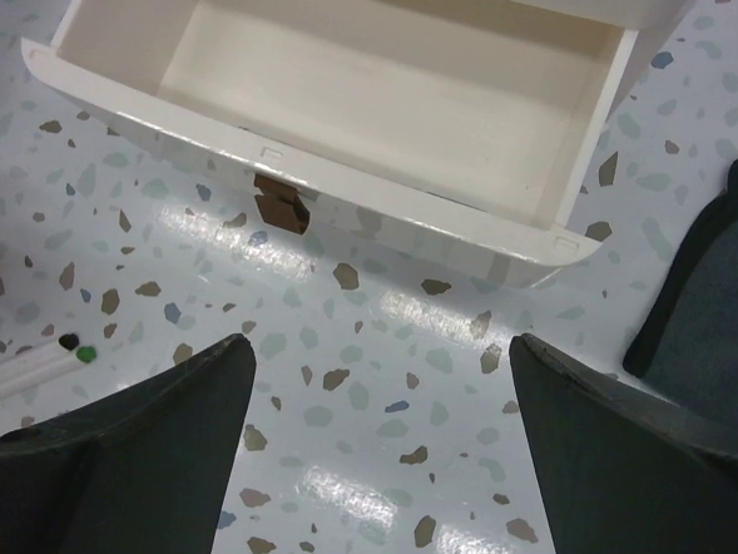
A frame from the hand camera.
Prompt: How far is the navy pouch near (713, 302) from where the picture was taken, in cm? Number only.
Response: 30.6

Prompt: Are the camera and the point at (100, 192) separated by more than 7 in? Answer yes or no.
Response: yes

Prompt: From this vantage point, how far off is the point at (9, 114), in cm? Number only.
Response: 40.4

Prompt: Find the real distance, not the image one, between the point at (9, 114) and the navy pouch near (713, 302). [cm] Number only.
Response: 54.0

